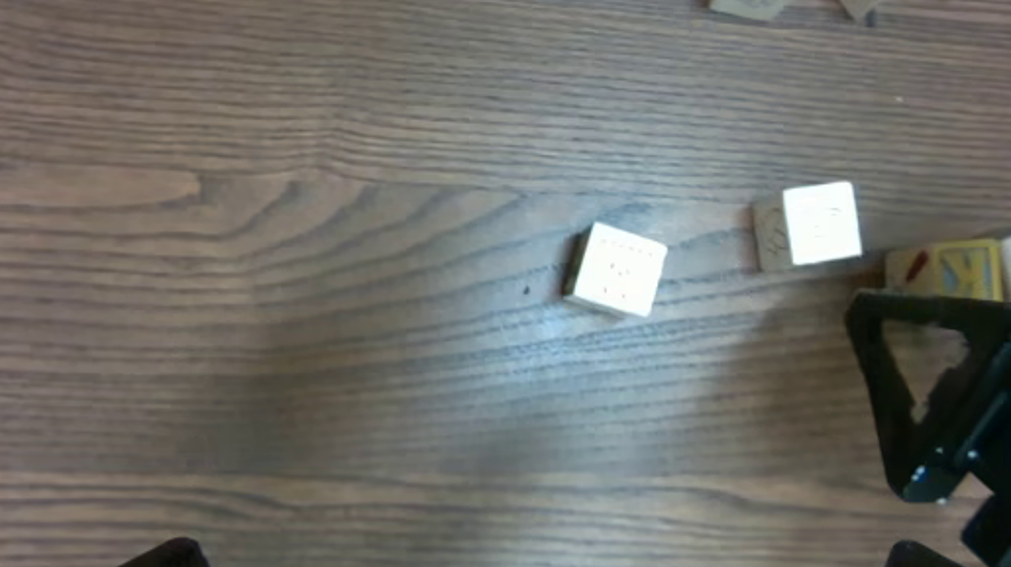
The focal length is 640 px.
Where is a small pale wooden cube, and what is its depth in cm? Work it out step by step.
Location: (809, 218)
Edge pixels: (801, 187), (812, 263)
Size in pixels = sqrt((812 - 801)^2 + (263 - 187)^2) = 77 px
Physical size ≈ 3.1 cm
Depth = focal length * physical size / size in pixels = 640 * 3.1 / 77 = 25.8 cm
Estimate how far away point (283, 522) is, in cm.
26.2
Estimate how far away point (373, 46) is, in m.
0.265
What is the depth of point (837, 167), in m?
0.289
